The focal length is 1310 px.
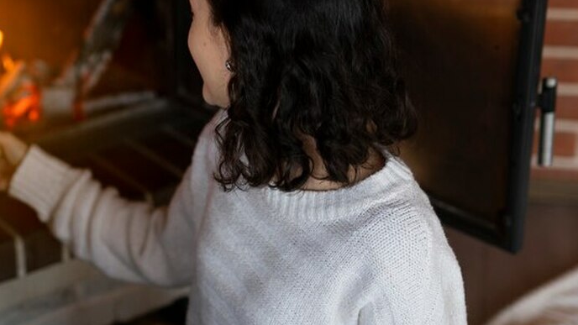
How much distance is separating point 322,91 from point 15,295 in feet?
3.36

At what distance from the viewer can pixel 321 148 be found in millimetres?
1440

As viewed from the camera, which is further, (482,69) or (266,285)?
(482,69)

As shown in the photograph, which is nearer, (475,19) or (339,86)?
(339,86)

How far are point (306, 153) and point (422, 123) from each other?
1.96 ft

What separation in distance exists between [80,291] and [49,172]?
61 centimetres

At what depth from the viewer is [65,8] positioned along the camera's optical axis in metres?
2.47

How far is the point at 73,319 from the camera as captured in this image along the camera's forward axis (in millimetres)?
2394

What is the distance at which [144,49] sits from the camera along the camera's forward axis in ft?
8.13

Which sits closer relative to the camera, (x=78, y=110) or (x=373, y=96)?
(x=373, y=96)

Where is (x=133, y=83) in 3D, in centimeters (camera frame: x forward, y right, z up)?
(249, -30, 15)

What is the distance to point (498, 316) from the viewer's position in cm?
244

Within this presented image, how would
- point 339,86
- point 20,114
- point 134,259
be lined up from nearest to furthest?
point 339,86, point 134,259, point 20,114

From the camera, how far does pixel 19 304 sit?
7.53 feet

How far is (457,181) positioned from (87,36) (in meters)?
0.77

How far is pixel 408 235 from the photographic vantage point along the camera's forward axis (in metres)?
1.44

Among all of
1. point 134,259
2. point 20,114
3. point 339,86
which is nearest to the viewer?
point 339,86

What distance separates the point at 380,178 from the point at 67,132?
100cm

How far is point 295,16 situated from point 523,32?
0.60 metres

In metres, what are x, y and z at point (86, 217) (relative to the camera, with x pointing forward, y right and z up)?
(1.82, -0.28, -0.08)

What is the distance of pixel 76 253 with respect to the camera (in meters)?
1.87

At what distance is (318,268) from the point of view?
1.47m

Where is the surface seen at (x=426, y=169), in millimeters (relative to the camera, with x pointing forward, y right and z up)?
(2094, 217, -10)
